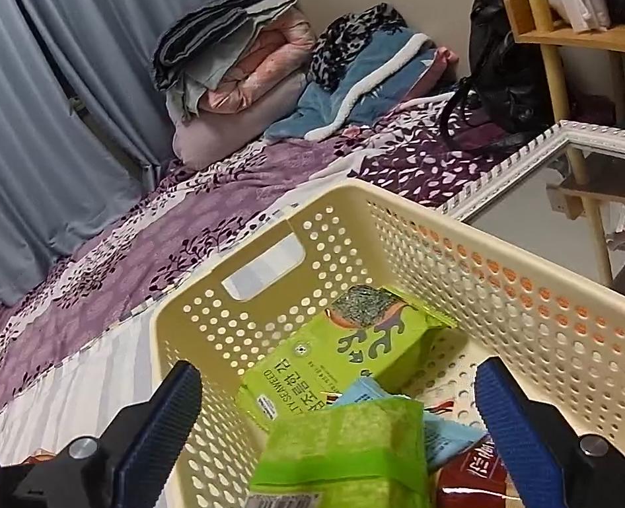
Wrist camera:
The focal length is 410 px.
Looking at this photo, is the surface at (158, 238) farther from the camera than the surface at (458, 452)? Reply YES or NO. YES
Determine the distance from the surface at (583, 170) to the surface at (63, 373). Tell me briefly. About 972 millimeters apart.
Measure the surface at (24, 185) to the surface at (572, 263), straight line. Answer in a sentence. It comes to 1753 millimeters.
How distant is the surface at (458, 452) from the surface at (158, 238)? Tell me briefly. Straight line: 1070 millimeters.
